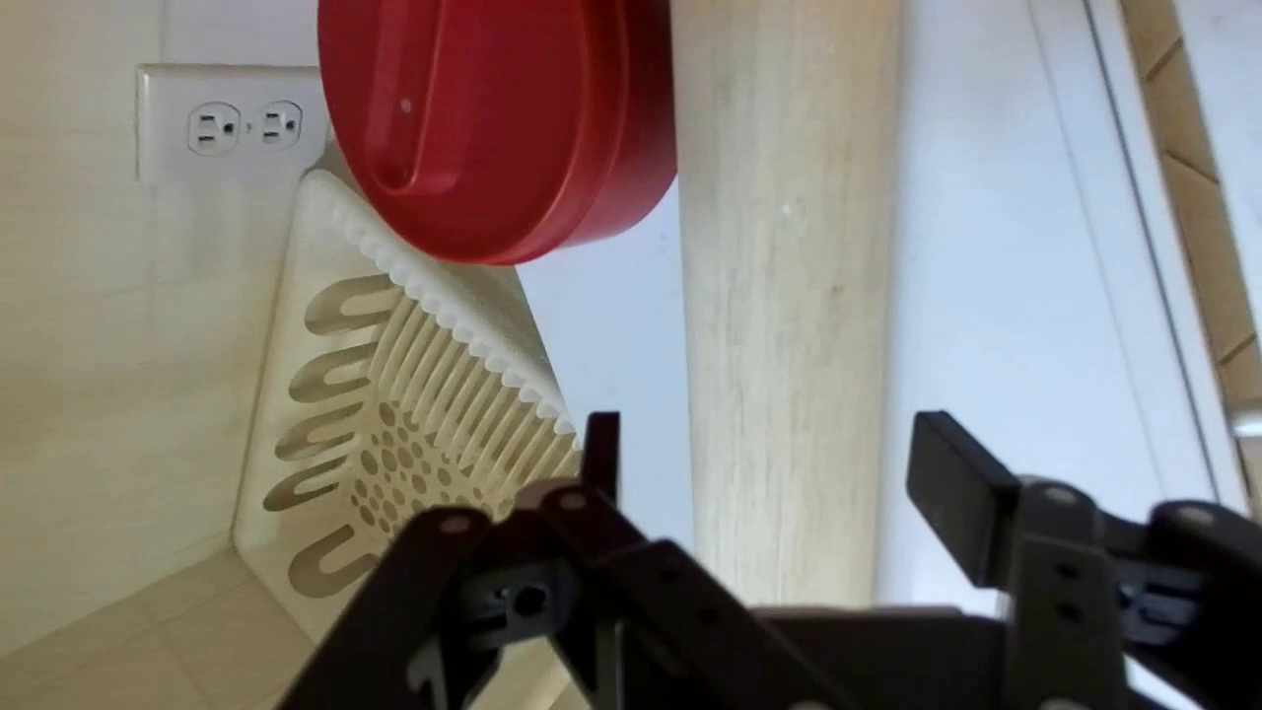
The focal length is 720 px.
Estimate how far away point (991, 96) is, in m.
0.192
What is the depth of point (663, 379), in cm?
28.2
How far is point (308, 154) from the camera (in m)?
0.483
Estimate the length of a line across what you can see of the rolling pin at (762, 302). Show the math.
Physical span ≈ 5.4 cm
Opposite edges: (685, 302), (887, 302)
Span in the image = 887 − 685 = 202 px
